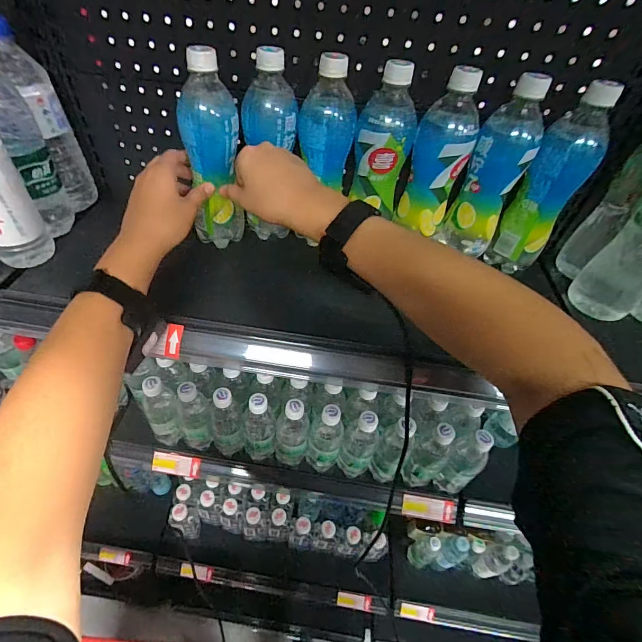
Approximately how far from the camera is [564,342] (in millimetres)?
286

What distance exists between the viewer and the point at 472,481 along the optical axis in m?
0.675

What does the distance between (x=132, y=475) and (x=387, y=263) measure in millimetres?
1114

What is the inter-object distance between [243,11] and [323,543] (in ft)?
3.712

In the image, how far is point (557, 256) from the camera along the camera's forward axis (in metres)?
0.562

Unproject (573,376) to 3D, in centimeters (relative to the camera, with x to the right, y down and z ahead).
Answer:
(18.0, 3.9, 27.2)

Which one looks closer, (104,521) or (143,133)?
(143,133)

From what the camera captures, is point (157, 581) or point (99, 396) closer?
point (99, 396)

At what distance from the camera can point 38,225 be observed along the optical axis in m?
0.427

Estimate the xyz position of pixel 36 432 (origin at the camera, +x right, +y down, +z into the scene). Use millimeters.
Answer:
(-194, 76, 234)

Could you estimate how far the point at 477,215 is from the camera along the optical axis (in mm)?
475

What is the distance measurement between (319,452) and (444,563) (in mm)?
659

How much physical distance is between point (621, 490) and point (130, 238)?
43.1 centimetres

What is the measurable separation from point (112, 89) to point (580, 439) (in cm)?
62.9

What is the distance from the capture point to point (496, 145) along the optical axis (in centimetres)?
42.9

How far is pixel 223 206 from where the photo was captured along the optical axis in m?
0.459

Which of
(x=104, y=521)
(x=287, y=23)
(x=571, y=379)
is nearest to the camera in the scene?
(x=571, y=379)

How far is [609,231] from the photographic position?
47.3 cm

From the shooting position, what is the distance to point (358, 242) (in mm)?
336

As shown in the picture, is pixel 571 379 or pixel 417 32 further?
pixel 417 32

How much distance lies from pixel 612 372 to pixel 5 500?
413 mm

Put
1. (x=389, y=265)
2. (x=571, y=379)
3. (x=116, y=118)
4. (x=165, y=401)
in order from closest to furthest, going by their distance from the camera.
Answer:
1. (x=571, y=379)
2. (x=389, y=265)
3. (x=116, y=118)
4. (x=165, y=401)

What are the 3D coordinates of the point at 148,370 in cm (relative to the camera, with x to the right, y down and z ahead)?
(-32.1, 9.1, 65.2)
